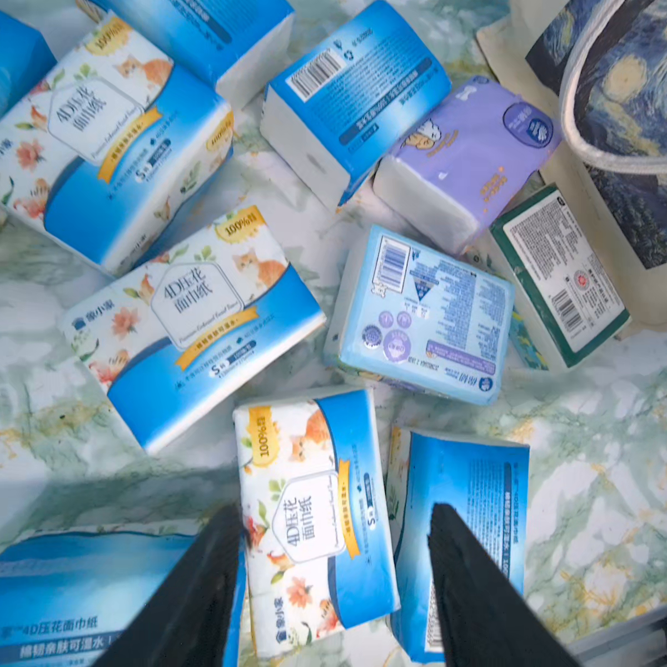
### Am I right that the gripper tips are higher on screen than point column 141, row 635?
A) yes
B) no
A

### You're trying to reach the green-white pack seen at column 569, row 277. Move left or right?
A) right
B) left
A

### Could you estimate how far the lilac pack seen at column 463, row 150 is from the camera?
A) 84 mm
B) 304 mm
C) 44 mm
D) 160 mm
B

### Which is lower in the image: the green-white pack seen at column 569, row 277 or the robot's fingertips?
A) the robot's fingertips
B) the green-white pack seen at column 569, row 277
A

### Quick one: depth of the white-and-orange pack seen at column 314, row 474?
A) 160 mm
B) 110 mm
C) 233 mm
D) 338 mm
C

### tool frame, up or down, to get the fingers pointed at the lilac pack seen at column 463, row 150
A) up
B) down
A

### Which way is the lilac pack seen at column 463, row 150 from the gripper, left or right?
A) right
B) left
A

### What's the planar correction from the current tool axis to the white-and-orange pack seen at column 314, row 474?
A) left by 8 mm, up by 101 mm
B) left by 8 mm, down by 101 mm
B

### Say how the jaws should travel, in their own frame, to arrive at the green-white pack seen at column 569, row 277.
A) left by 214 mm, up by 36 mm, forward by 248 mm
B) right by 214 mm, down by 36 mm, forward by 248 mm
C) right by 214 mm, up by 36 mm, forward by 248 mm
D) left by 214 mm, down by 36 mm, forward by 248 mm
B

